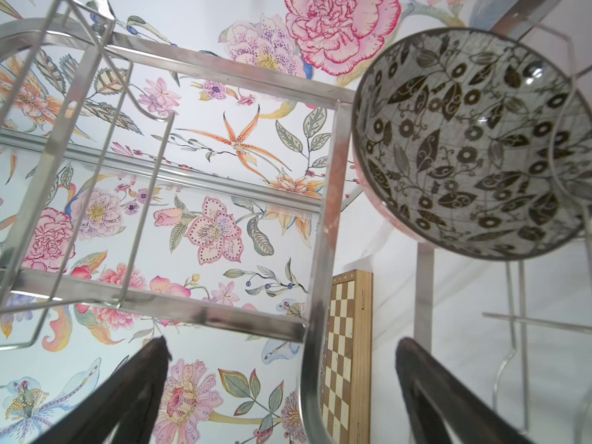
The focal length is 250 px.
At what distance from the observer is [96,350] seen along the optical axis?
0.507m

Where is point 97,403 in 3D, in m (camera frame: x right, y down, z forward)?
(-0.052, 0.044, 0.063)

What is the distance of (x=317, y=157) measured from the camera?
1.689 feet

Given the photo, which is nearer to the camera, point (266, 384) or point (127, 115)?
point (127, 115)

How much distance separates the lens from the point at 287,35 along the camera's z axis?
0.999 ft

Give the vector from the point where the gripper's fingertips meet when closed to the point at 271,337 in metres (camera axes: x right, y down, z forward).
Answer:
(-0.010, 0.017, 0.054)

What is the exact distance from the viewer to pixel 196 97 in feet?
1.344

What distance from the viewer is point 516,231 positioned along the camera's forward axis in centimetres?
13.2

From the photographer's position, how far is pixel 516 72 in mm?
146

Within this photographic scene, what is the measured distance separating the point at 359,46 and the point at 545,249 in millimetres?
287

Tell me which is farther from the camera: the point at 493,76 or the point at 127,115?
the point at 127,115

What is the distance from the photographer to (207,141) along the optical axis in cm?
51.3

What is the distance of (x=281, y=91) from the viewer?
0.198m

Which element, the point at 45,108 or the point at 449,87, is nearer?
the point at 449,87

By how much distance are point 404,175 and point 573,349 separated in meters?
0.132

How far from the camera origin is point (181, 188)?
64.0cm

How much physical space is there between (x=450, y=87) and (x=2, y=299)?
11.28 inches

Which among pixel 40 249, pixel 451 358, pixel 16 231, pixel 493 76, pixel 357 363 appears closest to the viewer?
pixel 16 231

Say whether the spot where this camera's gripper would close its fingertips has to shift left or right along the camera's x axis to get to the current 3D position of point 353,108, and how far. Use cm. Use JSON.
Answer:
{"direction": "right", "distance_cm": 3.5}

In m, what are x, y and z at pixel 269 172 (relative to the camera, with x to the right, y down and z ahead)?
(-0.066, -0.113, 0.591)

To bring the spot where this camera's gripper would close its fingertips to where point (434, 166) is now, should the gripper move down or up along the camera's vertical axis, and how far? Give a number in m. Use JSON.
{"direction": "up", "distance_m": 0.083}

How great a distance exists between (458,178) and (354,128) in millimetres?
91

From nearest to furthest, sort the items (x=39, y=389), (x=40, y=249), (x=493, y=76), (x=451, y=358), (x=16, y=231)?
1. (x=16, y=231)
2. (x=493, y=76)
3. (x=451, y=358)
4. (x=39, y=389)
5. (x=40, y=249)

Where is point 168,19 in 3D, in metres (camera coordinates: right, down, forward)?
(-0.165, -0.243, 0.300)

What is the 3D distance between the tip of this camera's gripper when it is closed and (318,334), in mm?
59

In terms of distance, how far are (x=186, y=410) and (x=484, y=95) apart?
2.182ft

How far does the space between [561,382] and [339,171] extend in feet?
0.575
